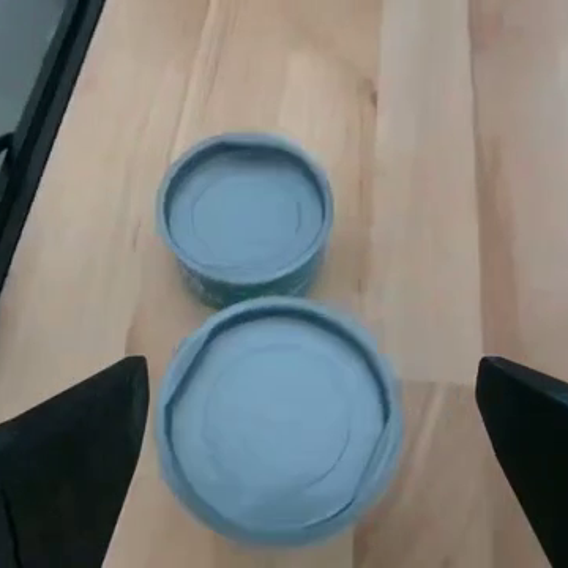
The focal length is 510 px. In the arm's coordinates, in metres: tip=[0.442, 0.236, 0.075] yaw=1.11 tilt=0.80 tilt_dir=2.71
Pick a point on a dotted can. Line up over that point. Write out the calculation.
Dotted can: at (276, 418)
Going straight down, the gripper lands at: (314, 408)
Error right in the image ≈ -0.011 m
Error up in the image ≈ -0.003 m
Image right, in the arm's axes = (cos(yaw), sin(yaw)) = (cos(1.11), sin(1.11)) = (0.445, 0.896)
Image up, in the arm's axes = (-sin(yaw), cos(yaw)) = (-0.896, 0.445)
Move = error right · image right + error up · image up = -0.011 · (0.445, 0.896) + (-0.003) · (-0.896, 0.445) = (-0.002, -0.011) m
Goal = tip + move = (0.442, 0.236) + (-0.002, -0.011) = (0.440, 0.225) m
Length of the move = √((-0.002)² + (-0.011)²) = 0.011 m
Lined up already (within 0.02 m)? 0.011 < 0.02, so yes
